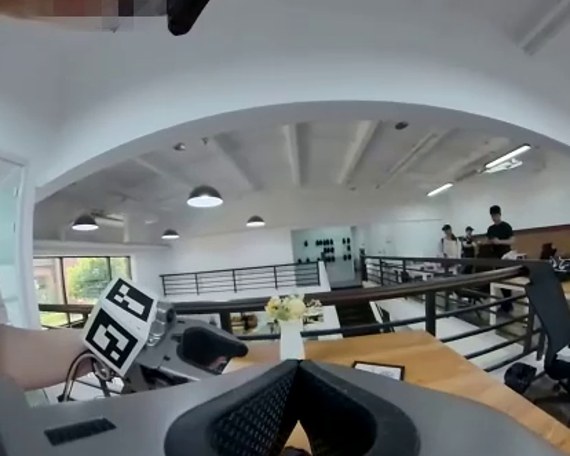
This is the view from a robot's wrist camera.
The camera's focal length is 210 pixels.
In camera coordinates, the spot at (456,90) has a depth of 1.18 metres.
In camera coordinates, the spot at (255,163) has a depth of 5.11 metres.
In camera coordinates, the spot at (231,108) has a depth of 1.29 metres.
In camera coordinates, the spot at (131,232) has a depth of 4.57 metres.
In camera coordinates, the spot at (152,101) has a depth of 1.40 metres.
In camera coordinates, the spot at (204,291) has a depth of 6.99 metres.
